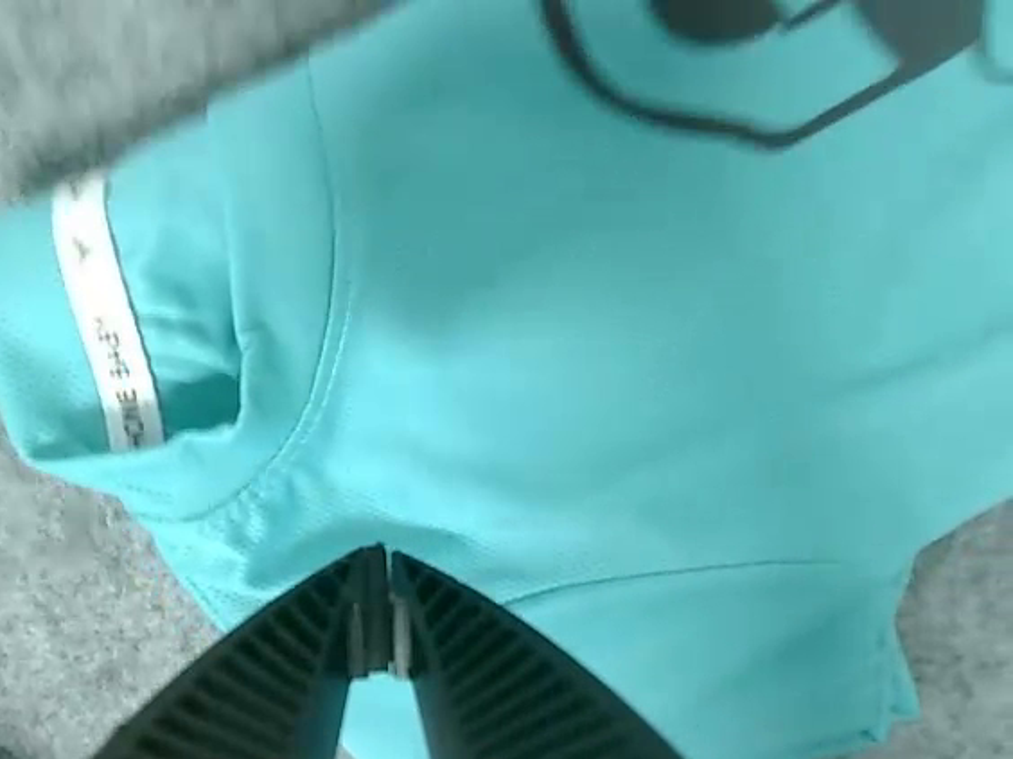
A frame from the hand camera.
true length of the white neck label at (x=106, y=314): 51mm
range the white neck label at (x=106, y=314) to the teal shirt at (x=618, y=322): 98mm
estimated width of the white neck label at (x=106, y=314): 11mm
